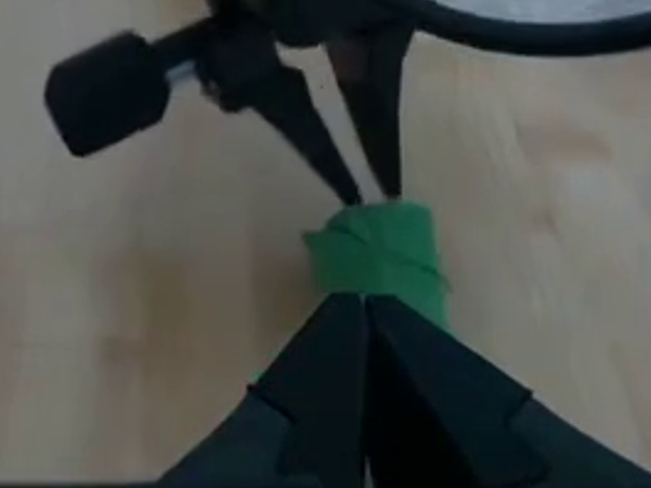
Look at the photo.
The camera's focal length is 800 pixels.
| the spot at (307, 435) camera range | 0.067 metres. |
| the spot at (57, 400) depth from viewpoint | 0.273 metres. |
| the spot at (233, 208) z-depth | 0.334 metres. |
